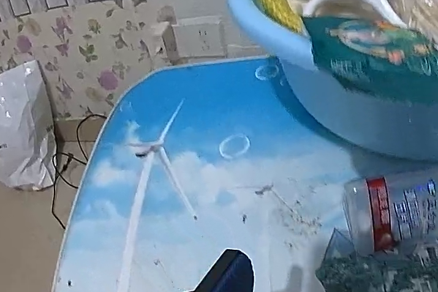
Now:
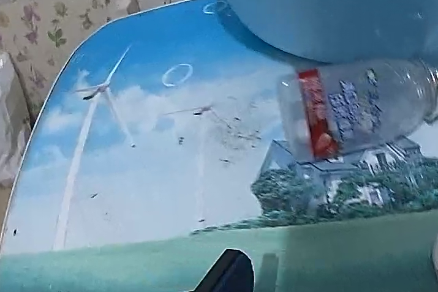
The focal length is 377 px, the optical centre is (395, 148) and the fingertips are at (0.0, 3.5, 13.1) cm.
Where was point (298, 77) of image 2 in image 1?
[366, 184]
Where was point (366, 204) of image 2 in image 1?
out of view
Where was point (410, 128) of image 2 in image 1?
out of view
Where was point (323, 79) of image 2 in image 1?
[389, 188]
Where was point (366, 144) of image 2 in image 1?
[420, 240]
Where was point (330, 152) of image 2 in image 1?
[388, 247]
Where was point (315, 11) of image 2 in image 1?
[381, 116]
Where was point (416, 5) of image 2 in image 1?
out of view
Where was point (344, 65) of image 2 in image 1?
[407, 173]
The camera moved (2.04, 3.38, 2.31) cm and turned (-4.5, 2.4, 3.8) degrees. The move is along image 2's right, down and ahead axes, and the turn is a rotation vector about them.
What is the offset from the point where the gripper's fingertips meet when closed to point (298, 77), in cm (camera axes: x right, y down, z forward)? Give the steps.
Match in image 1: (366, 184)
Lens distortion: small
With the camera's turn undone = (366, 184) rotated by (4.5, -2.4, -3.8) degrees = (352, 157)
Shift in y = 157 − 77 = 80 px
Pixels from centre = 157 − 148 = 9 px
Depth = (focal length × move down − pixels from centre × move ahead) ÷ shift = (377 × 3.38 − 9 × 2.31) ÷ 80 = (1274.26 − 20.79) ÷ 80 = 1253.47 ÷ 80 = 15.7 cm
Right of the camera ≈ -4.2 cm
Down from the camera ≈ -3.1 cm
From the fingertips = (right, down, depth) − fingertips = (-4.2, -3.1, 15.7) − (0.0, 3.5, 13.1) = (-4.2, -6.6, 2.6) cm
Would closing now pinch that exact spot? no
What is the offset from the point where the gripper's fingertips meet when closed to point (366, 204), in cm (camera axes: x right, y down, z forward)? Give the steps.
Match in image 1: out of view, so can't triangulate
Depth ≈ 15.9 cm
Right of the camera = (x − centre x) × depth ÷ focal length = (366 − 395) × 15.9 ÷ 377 = -1.2 cm
Down from the camera = (y − centre y) × depth ÷ focal length = (204 − 148) × 15.9 ÷ 377 = 2.4 cm
From the fingertips = (right, down, depth) − fingertips = (-1.2, 2.4, 15.9) − (0.0, 3.5, 13.1) = (-1.2, -1.1, 2.8) cm
Would closing now pinch that exact spot? no
